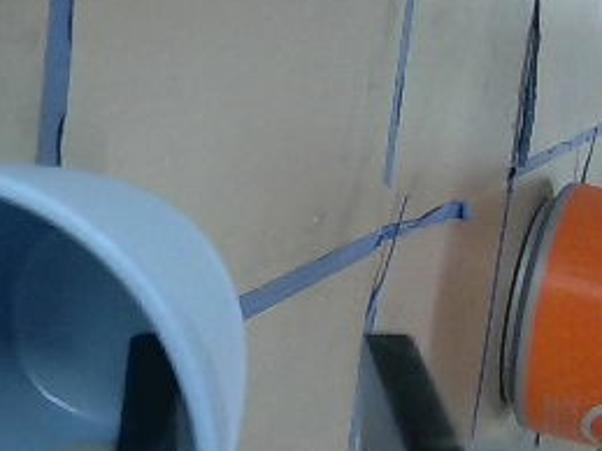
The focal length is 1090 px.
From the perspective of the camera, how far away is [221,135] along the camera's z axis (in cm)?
32.8

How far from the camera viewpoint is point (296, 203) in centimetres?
39.3

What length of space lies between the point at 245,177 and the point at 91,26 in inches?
4.11

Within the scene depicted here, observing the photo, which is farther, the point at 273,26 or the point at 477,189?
the point at 477,189

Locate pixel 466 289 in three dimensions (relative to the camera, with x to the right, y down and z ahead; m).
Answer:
(0.094, 0.036, 0.644)

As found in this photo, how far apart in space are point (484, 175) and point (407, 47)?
7.13 inches

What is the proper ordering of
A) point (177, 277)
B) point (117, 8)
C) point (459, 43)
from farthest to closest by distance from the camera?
point (459, 43) → point (117, 8) → point (177, 277)

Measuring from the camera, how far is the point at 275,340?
15.71 inches

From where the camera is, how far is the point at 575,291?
0.73m

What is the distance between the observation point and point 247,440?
1.297 feet

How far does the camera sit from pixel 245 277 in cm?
36.5

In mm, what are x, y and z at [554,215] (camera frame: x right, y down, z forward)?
(174, -8, 771)

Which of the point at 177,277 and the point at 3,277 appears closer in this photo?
the point at 177,277

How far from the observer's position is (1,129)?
0.23 meters

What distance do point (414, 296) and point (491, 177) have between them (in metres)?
0.13

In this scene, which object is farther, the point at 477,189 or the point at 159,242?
the point at 477,189

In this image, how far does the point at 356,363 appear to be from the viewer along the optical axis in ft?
1.61

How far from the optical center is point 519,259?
2.490 ft

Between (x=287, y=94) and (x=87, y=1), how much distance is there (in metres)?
0.12

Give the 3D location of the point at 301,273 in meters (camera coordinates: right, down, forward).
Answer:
(0.000, 0.017, 0.408)

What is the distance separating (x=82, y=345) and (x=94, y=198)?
7.9cm

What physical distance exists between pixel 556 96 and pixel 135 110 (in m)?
0.54

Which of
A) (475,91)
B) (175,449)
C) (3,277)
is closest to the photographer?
(175,449)
